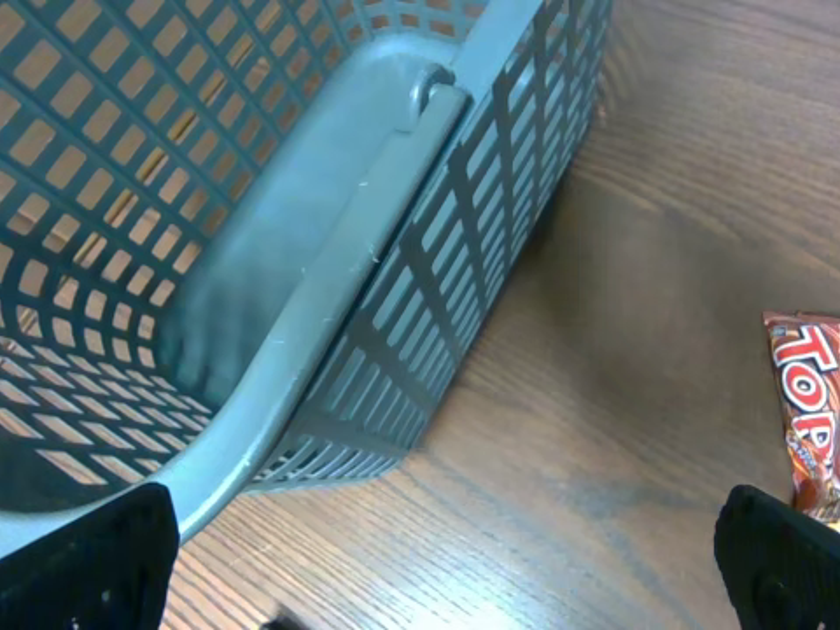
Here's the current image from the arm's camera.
How far sideways must you move the gripper to be aligned with the grey basket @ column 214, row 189 (inches)?
7.0 inches to the left.
Does the TCP fall short of the grey basket after 30 inches along its heading?
No.
